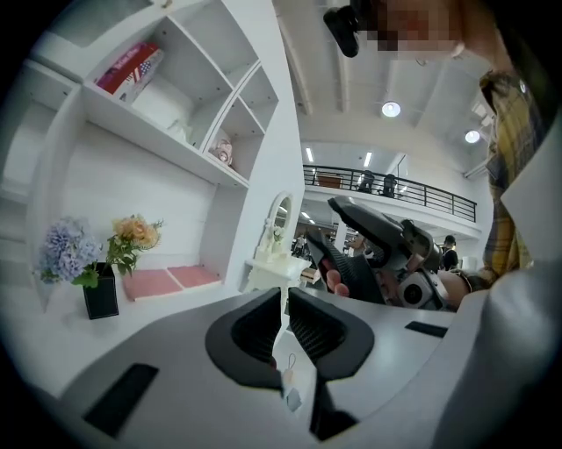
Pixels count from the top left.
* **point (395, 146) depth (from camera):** 3.36 m
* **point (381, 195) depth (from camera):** 3.63 m
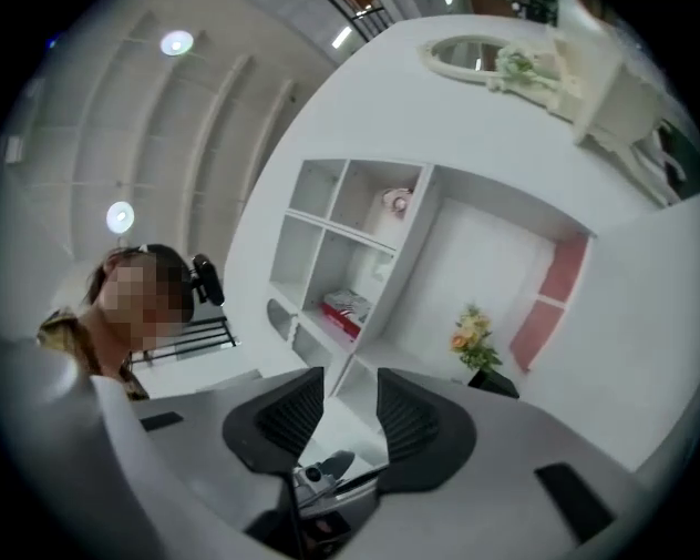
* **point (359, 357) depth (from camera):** 0.58 m
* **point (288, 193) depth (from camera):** 1.13 m
